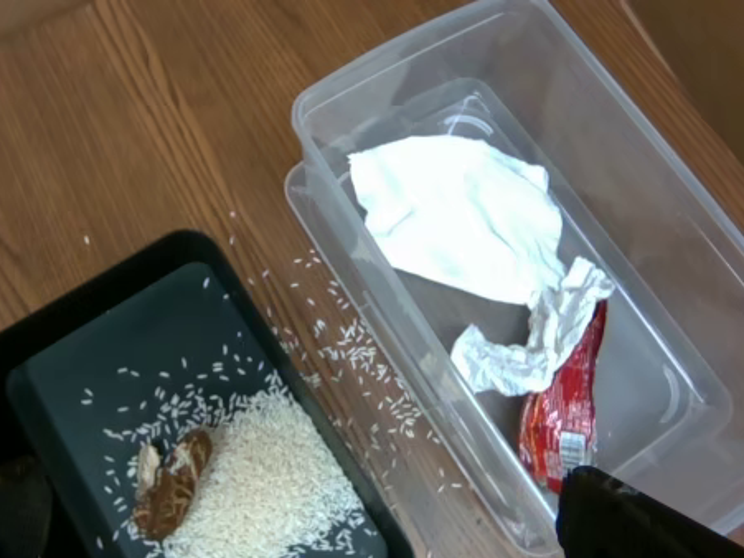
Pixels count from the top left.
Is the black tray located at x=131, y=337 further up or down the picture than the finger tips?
The black tray located at x=131, y=337 is further up in the picture.
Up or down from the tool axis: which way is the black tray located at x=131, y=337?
For pointing at the black tray located at x=131, y=337, the required vertical shift in the end effector's frame is down.
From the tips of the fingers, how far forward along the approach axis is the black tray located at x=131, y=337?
The approach depth from the fingertips to the black tray located at x=131, y=337 is about 26.0 centimeters.
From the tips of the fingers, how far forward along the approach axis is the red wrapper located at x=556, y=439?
The approach depth from the fingertips to the red wrapper located at x=556, y=439 is about 20.9 centimeters.
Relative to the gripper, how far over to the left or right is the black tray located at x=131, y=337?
The lateral shift required before the jaws line up with the black tray located at x=131, y=337 is 12.6 centimeters left.
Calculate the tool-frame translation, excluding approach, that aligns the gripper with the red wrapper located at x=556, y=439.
To line the gripper up with the red wrapper located at x=556, y=439 in its own frame, it should move 16.7 centimeters right and 17.0 centimeters down.
